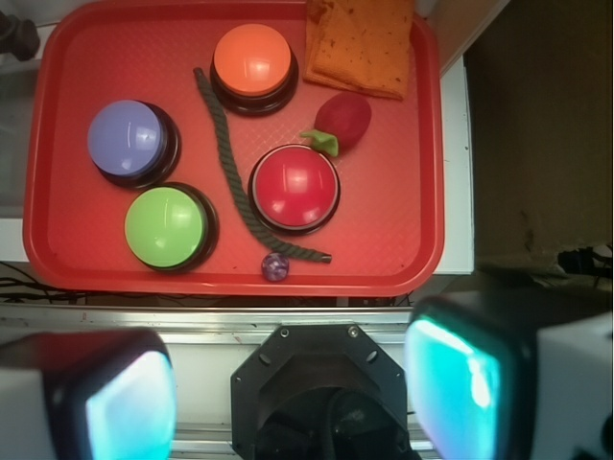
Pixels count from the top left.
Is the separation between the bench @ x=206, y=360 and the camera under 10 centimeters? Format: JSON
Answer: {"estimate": false}
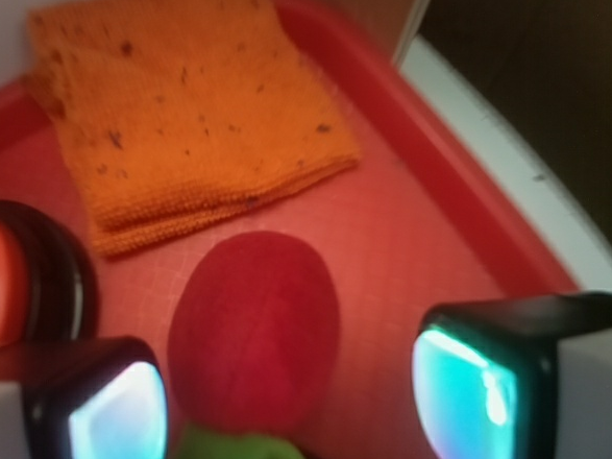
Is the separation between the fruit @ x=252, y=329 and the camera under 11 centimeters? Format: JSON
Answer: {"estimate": true}
